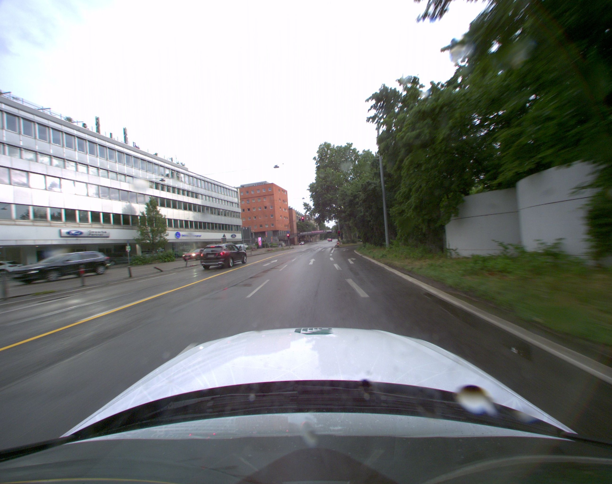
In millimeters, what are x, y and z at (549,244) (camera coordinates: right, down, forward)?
(7021, 117, 6724)

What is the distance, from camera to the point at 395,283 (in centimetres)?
788

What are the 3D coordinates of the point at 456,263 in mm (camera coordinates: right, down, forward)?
(5946, 921, 9274)

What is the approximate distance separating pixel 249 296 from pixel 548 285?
23.0ft

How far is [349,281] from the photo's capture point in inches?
339

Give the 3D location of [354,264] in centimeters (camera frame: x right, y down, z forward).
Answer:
(279, 149, 1463)

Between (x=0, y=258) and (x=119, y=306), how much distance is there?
39.3 meters

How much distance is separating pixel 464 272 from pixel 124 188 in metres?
41.8

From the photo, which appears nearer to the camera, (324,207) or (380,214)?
(380,214)

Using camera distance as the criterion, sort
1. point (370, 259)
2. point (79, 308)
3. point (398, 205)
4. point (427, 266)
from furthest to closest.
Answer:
1. point (398, 205)
2. point (370, 259)
3. point (427, 266)
4. point (79, 308)

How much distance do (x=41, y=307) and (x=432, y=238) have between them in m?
19.8

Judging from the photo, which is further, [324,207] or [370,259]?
[324,207]

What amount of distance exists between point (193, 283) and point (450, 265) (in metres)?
10.2

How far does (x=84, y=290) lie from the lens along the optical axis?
355 inches

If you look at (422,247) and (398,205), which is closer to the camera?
(422,247)

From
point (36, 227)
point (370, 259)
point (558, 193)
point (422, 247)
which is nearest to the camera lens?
point (558, 193)

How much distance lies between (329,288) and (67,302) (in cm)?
797

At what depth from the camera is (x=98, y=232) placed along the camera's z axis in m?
29.4

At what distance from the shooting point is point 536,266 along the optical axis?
576 centimetres

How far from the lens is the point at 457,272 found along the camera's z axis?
755 centimetres

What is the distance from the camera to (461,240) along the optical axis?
1118cm

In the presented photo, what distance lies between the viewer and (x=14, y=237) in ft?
73.9

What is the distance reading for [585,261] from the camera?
612cm
